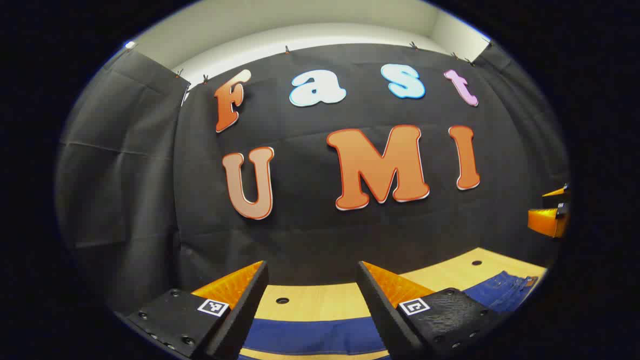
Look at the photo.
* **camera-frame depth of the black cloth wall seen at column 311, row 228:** 67 cm
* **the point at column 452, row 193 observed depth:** 55 cm
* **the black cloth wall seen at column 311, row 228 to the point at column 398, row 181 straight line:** 40 cm
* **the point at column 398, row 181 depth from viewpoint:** 61 cm
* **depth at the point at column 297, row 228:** 68 cm
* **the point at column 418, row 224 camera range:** 59 cm
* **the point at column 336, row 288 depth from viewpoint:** 56 cm
